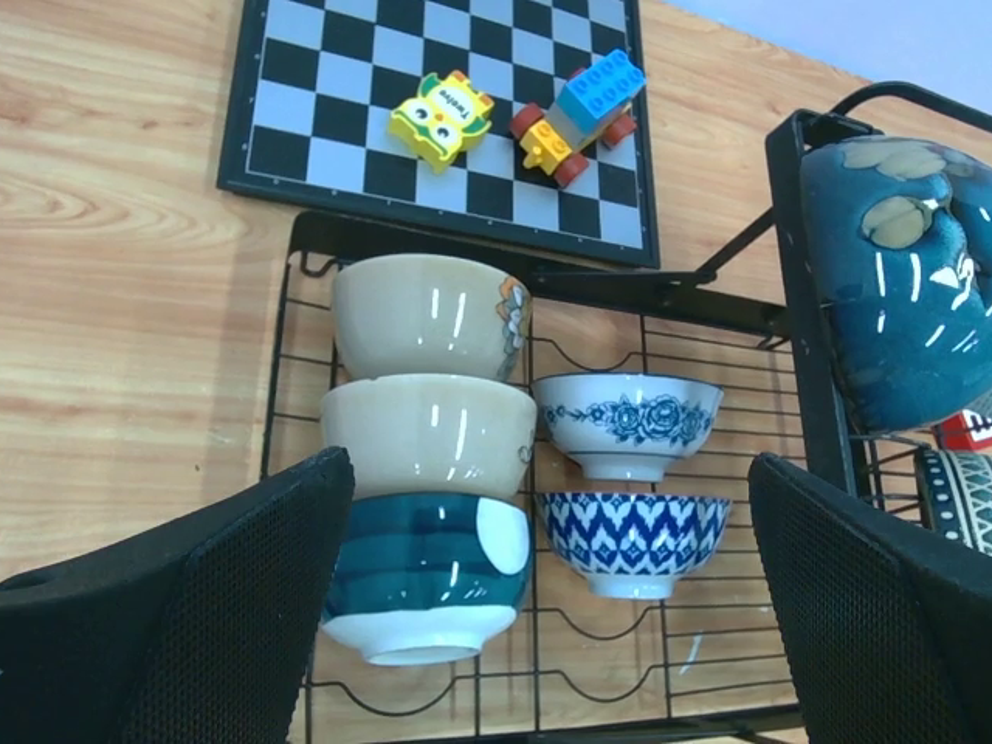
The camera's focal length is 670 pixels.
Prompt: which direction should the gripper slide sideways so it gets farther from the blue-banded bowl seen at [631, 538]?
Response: left

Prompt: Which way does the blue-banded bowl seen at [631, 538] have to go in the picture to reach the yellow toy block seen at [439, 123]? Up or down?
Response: up

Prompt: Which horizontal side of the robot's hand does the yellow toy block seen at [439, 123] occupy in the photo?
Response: left

